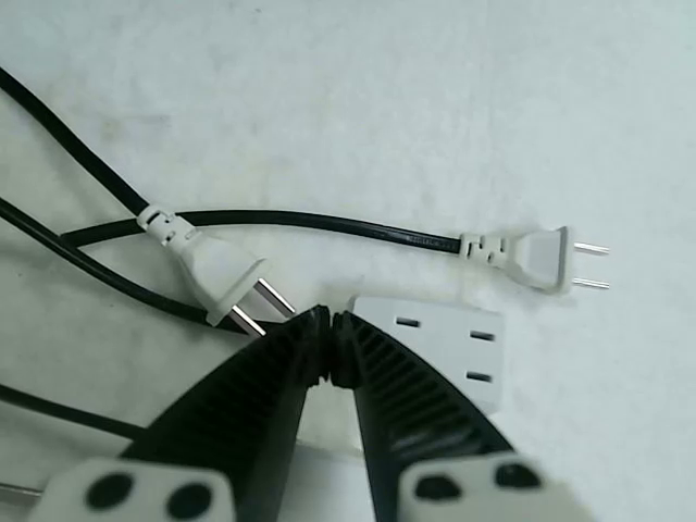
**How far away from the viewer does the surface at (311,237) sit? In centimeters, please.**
16.8 centimeters

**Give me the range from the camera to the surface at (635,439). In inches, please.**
6.8 inches

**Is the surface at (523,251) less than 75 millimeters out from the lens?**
no

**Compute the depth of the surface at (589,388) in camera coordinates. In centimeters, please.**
17.4 centimeters

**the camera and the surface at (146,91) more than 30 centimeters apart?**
no

